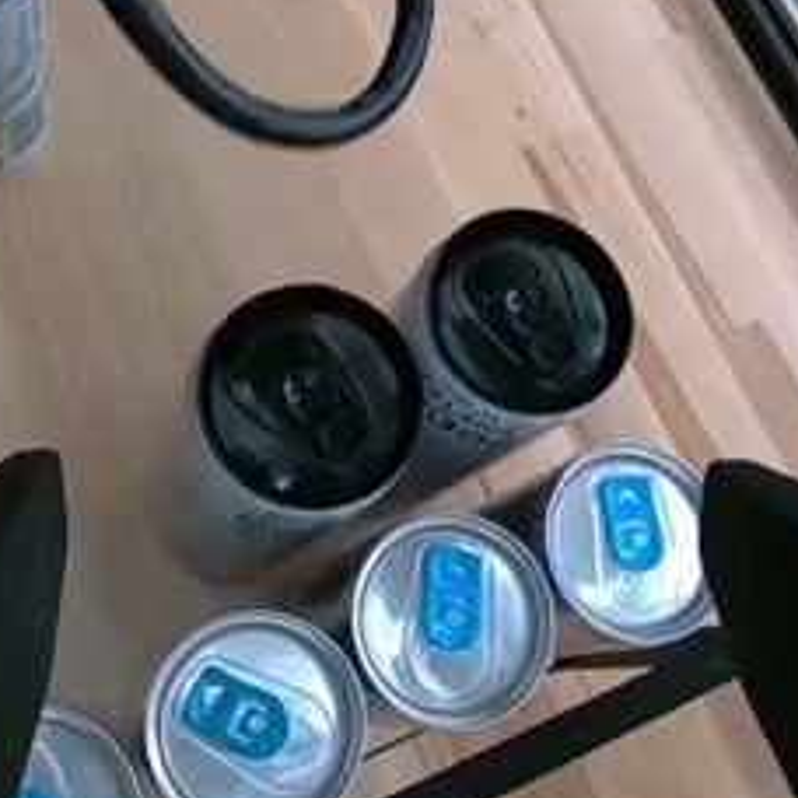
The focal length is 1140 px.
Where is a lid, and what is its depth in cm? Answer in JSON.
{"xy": [449, 589], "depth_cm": 28.0}
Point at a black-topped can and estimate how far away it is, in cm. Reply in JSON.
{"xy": [512, 309], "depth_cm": 28.6}
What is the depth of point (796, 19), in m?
0.573
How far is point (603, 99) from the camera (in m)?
0.550
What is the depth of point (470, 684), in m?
0.274
